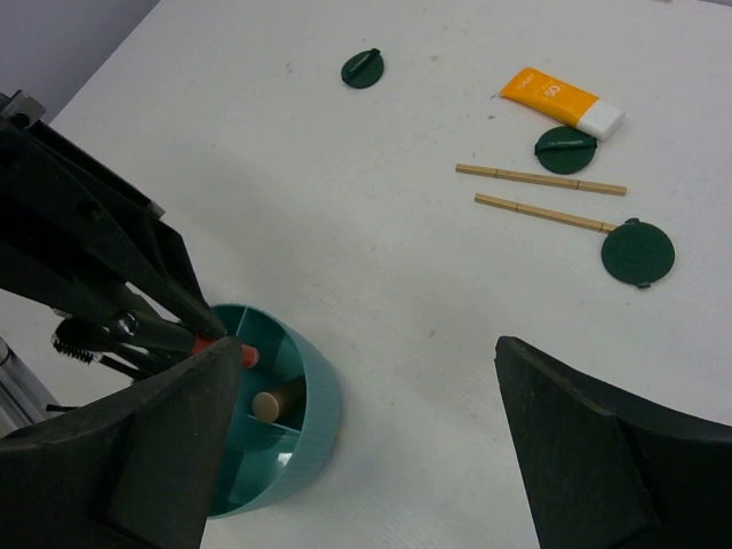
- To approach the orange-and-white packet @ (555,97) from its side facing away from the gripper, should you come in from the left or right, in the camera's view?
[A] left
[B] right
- [B]
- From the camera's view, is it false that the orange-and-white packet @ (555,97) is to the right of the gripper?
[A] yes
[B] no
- [B]
